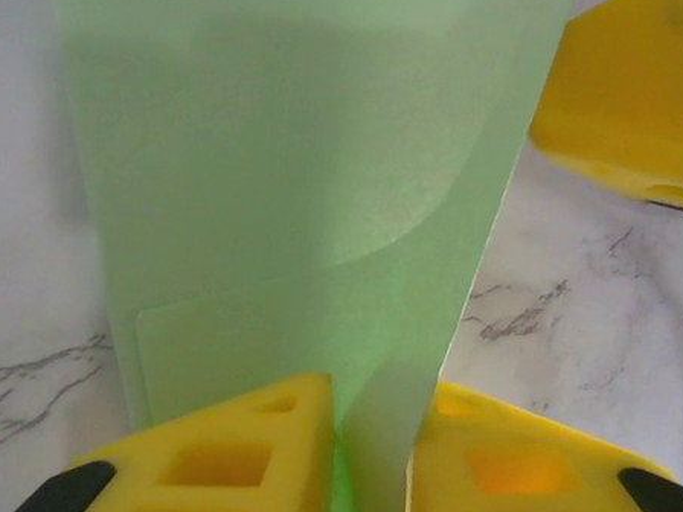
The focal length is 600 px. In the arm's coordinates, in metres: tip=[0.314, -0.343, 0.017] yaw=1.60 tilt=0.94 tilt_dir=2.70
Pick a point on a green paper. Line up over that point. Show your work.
Green paper: at (310, 40)
Where the gripper would land: (366, 405)
Error right in the picture ≈ -0.011 m
Error up in the picture ≈ 0.066 m
Picture right, in the arm's axes = (cos(yaw), sin(yaw)) = (cos(1.60), sin(1.60)) = (-0.029, 1.000)
Picture up, in the arm's axes = (-sin(yaw), cos(yaw)) = (-1.000, -0.029)
Move = error right * picture right + error up * picture up = -0.011 * (-0.029, 1.000) + 0.066 * (-1.000, -0.029) = (-0.066, -0.013) m
Goal = tip + move = (0.314, -0.343) + (-0.066, -0.013) = (0.248, -0.356) m
Distance to move = sqrt((-0.066)^2 + (-0.013)^2) = 0.067 m
Lined up before the move (within 0.02 m)? 0.067 >= 0.02, so no
